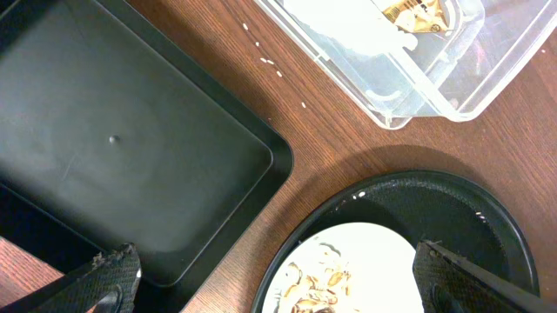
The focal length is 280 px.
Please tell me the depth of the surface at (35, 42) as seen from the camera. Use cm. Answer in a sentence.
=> I'd estimate 23.1cm.
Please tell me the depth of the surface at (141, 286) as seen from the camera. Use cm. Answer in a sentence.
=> I'd estimate 25.3cm.
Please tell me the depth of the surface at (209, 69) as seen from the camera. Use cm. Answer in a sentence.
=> I'd estimate 26.6cm.
